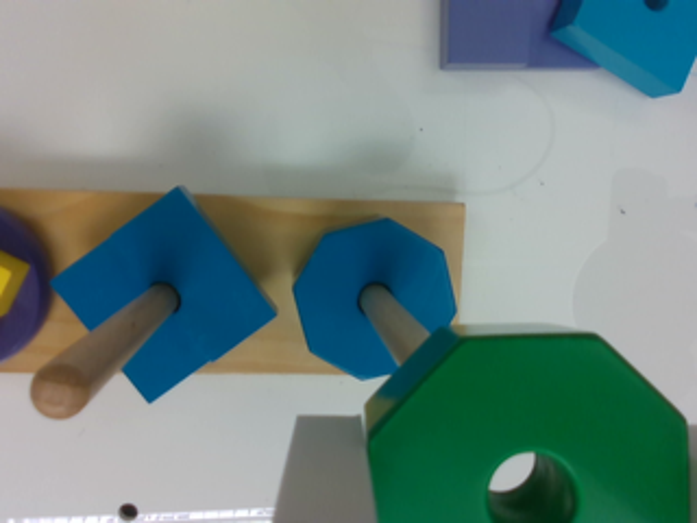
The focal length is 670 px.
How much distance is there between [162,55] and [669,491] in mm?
291

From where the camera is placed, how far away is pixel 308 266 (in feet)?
0.964

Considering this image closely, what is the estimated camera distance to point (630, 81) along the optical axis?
0.335 metres

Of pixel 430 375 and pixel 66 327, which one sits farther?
pixel 66 327

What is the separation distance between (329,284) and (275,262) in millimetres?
38

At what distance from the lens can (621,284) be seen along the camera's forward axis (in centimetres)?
35.4

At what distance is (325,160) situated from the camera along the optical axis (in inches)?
13.24

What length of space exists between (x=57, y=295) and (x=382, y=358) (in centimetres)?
15.3

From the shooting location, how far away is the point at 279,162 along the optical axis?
1.099ft

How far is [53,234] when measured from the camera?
31.0 centimetres

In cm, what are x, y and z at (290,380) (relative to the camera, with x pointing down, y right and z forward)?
(6.2, -3.0, 34.7)

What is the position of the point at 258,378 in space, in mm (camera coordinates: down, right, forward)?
(61, -47, 346)

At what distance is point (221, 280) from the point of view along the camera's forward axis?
28.2 centimetres

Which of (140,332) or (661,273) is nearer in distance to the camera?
(140,332)

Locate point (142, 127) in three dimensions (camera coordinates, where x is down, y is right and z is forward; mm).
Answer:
(-65, -101, 328)

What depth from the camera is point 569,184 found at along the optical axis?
0.347 m

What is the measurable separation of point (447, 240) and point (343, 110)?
84 millimetres

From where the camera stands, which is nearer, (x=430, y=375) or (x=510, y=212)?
(x=430, y=375)

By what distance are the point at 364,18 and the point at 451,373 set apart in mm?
259

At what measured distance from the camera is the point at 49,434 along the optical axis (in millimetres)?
342

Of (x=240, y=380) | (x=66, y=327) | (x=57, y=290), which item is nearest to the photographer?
(x=57, y=290)

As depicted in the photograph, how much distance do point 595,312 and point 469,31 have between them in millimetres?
159

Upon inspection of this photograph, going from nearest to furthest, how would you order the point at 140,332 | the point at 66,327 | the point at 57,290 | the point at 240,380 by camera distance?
the point at 140,332
the point at 57,290
the point at 66,327
the point at 240,380
